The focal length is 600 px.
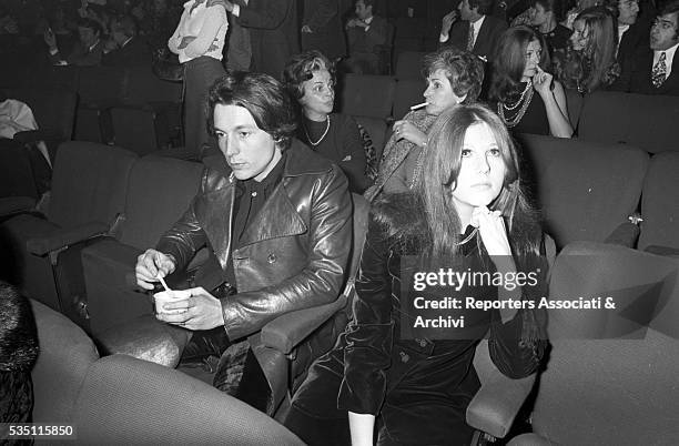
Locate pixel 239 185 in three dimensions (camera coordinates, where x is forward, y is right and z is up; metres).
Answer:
(1.76, -0.29, 0.11)

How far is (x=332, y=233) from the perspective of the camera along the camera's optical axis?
1.64 meters

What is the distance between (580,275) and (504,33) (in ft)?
6.06

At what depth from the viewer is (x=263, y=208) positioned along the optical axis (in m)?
1.68

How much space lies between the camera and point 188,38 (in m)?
3.11

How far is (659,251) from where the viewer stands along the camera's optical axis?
198cm

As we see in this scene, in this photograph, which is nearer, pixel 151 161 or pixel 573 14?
pixel 151 161

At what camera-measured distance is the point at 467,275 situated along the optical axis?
1318mm

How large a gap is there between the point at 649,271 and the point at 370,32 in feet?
16.3

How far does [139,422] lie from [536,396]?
94 cm

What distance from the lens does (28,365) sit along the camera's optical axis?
0.99m

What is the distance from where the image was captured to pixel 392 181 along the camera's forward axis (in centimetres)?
240

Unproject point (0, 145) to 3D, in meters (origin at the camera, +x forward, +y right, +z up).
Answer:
(3.28, -1.85, 0.42)

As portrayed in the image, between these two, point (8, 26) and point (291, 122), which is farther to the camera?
point (8, 26)

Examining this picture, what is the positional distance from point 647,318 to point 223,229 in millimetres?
1101

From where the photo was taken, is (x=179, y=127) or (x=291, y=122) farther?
(x=179, y=127)

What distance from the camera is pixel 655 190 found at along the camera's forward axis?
7.11ft

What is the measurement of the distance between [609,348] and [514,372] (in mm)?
217

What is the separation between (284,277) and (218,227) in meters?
0.25

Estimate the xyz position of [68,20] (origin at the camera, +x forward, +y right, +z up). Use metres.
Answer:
(6.82, -3.07, 2.29)

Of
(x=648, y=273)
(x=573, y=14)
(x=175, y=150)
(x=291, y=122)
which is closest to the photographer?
(x=648, y=273)

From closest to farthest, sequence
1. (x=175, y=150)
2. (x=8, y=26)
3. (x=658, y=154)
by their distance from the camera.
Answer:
(x=658, y=154) → (x=175, y=150) → (x=8, y=26)

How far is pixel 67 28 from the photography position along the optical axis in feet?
22.1
